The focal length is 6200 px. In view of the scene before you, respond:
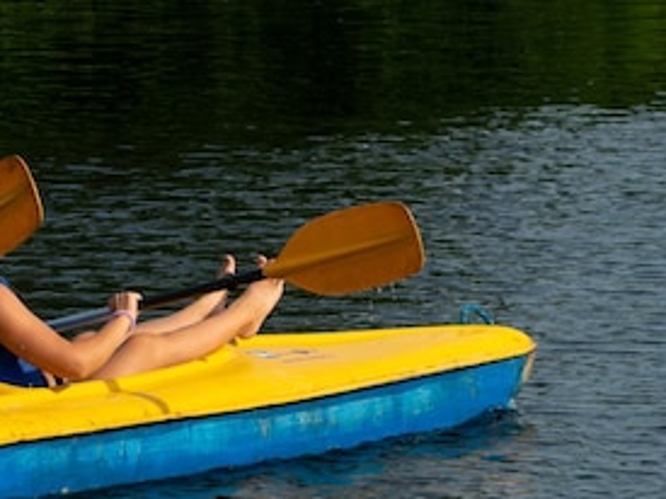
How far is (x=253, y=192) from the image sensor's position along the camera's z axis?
84.4 ft

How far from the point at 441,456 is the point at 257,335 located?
77.4 inches

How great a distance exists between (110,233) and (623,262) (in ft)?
7.67

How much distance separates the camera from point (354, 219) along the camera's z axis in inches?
729

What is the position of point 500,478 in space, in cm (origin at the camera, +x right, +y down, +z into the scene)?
(45, 62, 1670)

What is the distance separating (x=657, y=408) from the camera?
18.1m

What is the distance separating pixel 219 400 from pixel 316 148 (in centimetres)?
1116

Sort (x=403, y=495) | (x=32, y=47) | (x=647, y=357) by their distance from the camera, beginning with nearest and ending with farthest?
(x=403, y=495) < (x=647, y=357) < (x=32, y=47)

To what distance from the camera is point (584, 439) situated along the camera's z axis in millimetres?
17472

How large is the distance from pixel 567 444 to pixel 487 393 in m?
0.86

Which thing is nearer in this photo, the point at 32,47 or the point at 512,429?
the point at 512,429

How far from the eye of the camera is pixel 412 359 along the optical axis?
18.0 m

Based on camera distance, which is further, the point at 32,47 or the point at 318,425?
the point at 32,47

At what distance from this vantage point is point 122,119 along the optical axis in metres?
30.0

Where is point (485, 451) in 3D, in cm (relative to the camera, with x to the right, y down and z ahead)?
(43, 57, 1739)

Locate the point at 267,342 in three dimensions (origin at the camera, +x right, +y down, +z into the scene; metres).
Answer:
(-0.19, 0.28, 18.36)

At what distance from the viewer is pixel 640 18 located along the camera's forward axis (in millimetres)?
37244

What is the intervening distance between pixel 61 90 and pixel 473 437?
569 inches

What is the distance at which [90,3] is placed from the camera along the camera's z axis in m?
39.4

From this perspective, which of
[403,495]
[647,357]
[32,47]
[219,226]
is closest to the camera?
[403,495]

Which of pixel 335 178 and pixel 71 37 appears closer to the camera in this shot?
pixel 335 178

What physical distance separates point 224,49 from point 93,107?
15.0 feet

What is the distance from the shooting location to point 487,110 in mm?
30199
